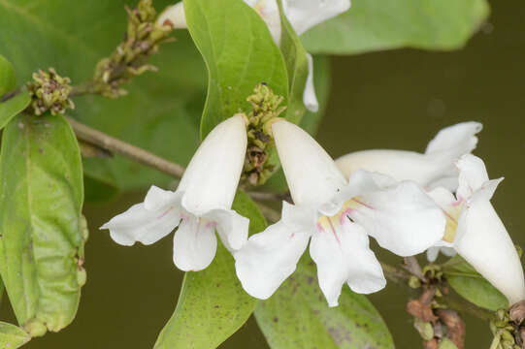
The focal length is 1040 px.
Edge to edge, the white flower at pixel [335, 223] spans 0.05 m.
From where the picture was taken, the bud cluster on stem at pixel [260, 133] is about 0.28 m away.
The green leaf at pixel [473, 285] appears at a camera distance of 0.29 m.
